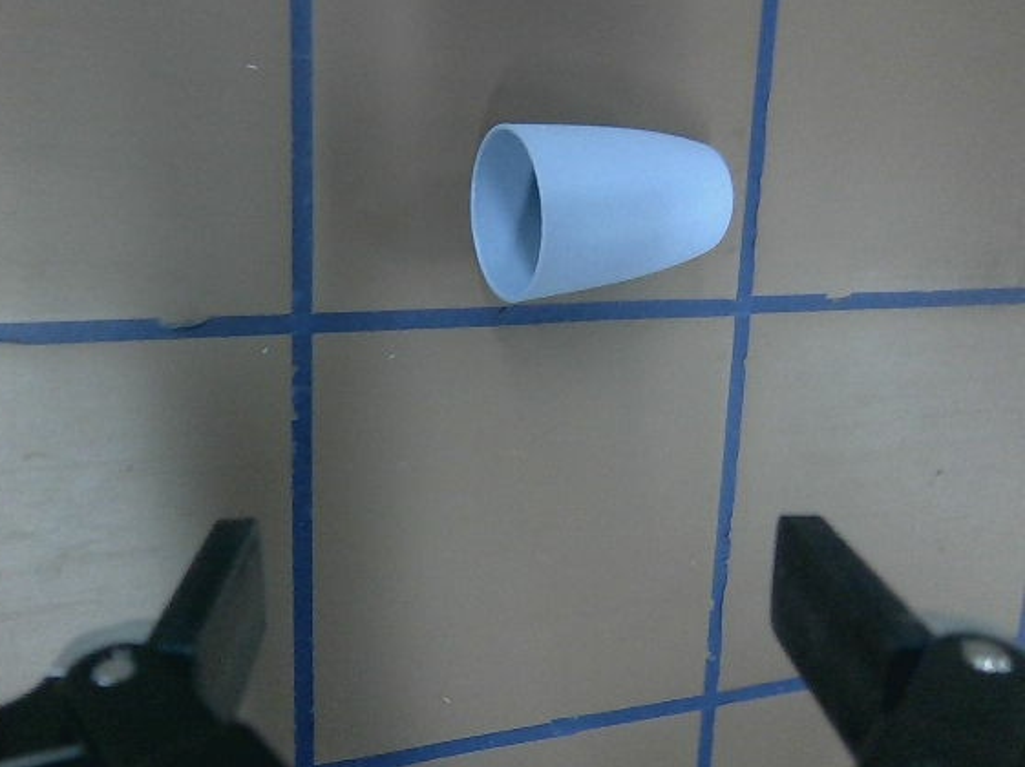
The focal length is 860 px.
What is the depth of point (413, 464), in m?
0.434
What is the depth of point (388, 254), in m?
0.410
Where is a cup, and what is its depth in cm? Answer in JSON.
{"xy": [580, 207], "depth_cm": 35.5}
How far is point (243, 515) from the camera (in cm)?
41.3
